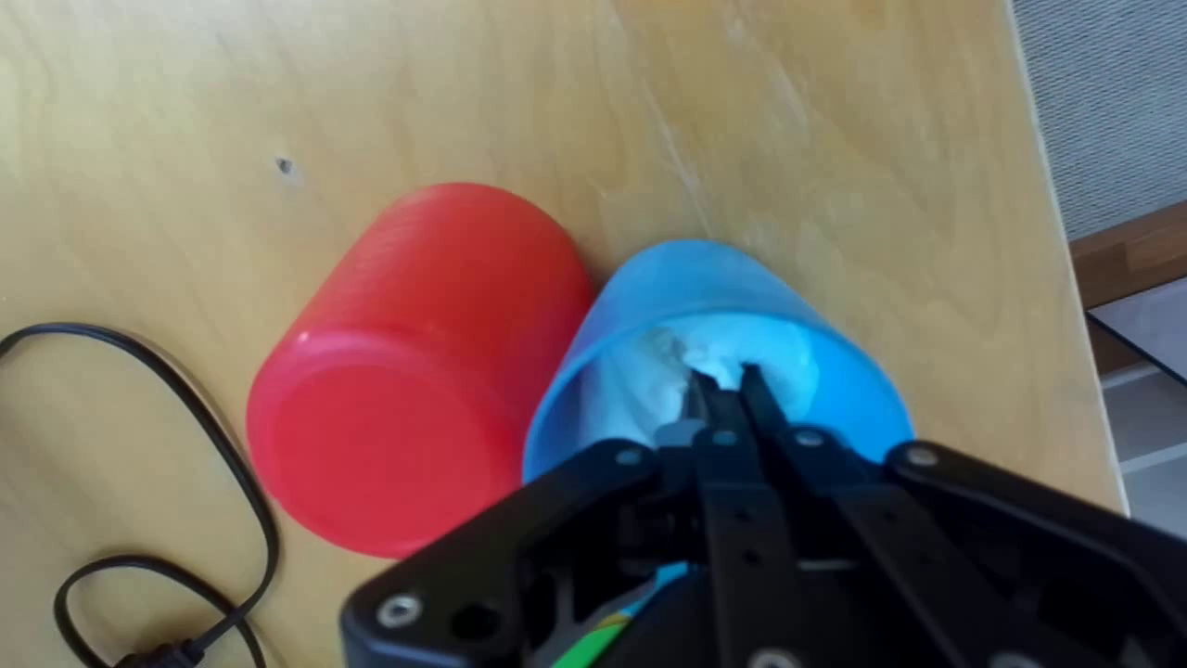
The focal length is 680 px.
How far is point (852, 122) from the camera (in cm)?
18.4
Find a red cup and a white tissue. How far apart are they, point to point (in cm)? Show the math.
Red cup: at (405, 374), depth: about 12.6 cm
White tissue: at (636, 377), depth: about 17.1 cm
Difference in the image plane: about 4.5 cm
Depth difference = 17.1 - 12.6 = 4.5 cm
Straight-line distance = sqrt(difference in the image plane^2 + depth difference^2) = sqrt(4.5^2 + 4.5^2) = 6.4 cm
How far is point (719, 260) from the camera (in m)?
0.17
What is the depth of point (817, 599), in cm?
8.8
